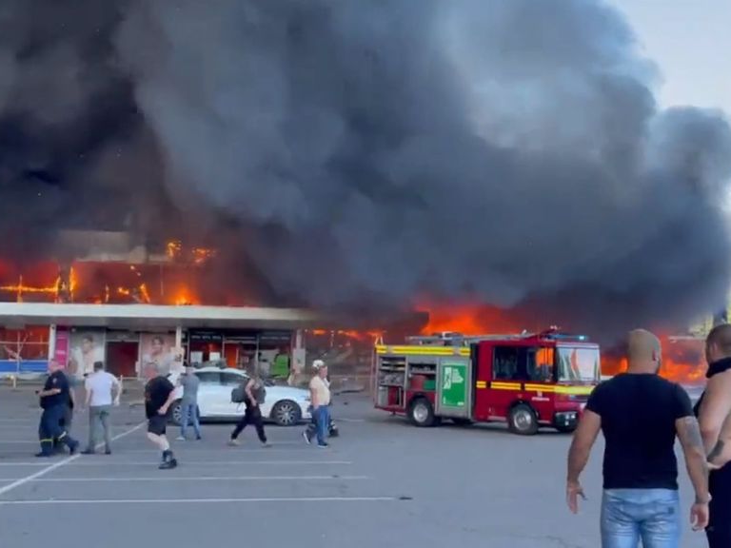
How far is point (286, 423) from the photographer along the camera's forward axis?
18.8m

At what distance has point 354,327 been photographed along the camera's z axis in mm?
35657

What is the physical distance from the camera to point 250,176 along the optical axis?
3130 cm

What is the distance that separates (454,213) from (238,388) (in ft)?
56.2

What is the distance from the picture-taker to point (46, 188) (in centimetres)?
3708

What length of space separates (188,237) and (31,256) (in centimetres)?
606

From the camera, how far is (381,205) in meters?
33.9

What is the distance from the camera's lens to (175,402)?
58.9ft

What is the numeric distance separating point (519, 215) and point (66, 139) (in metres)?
16.6

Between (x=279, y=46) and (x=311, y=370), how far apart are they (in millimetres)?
11091

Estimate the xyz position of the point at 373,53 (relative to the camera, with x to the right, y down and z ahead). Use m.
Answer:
(0.26, -7.17, 32.36)

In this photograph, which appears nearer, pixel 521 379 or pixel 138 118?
pixel 521 379

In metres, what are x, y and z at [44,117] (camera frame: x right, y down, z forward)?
(-10.93, -5.33, 33.60)

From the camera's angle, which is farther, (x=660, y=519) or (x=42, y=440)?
(x=42, y=440)

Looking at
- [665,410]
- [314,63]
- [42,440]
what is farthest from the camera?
[314,63]

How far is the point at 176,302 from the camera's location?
37688 millimetres

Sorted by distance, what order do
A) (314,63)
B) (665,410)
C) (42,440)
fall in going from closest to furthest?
(665,410)
(42,440)
(314,63)

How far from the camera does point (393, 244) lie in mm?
33030

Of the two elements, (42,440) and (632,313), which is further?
(632,313)

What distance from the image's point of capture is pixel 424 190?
110 feet

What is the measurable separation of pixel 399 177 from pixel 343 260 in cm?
339

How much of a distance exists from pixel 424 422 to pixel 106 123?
72.2 ft

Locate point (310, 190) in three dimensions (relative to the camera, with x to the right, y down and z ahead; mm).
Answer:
(-1815, -2761, 32936)
